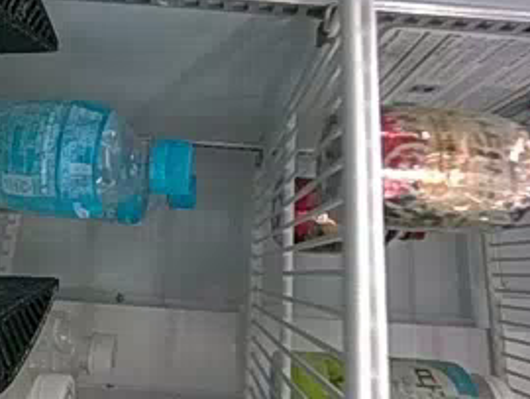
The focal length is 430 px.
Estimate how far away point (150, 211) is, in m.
0.523
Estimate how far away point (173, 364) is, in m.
0.468
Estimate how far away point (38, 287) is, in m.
0.172
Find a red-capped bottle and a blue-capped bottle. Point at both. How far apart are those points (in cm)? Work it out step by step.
Red-capped bottle: at (466, 166), depth ≈ 19.9 cm
Blue-capped bottle: at (18, 160), depth ≈ 21.2 cm
Gap across the image ≈ 21.6 cm
Depth gap = 21.2 - 19.9 = 1.3 cm
Distance = sqrt(gap across the image^2 + depth gap^2) = sqrt(21.6^2 + 1.3^2) = 21.6 cm
